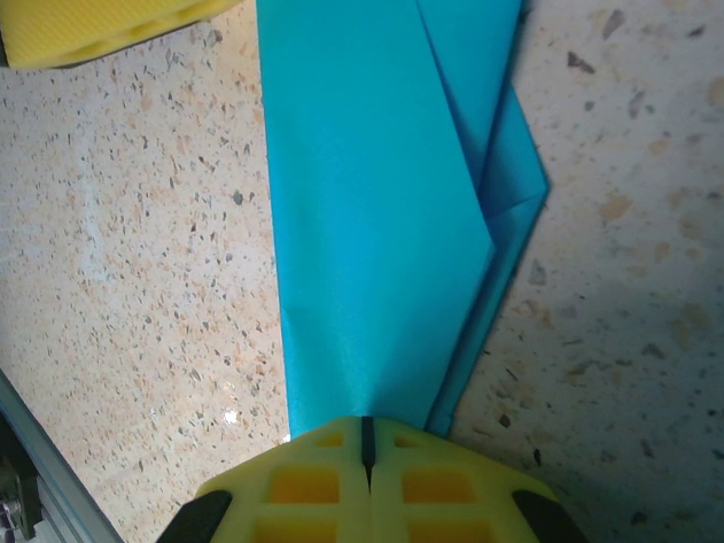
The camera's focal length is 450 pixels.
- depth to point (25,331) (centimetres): 26
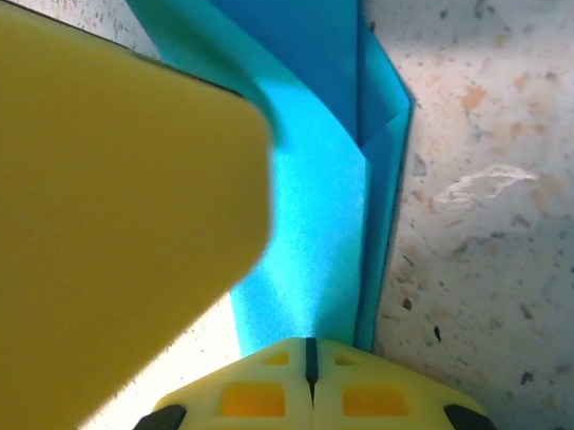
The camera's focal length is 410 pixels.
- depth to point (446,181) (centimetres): 7
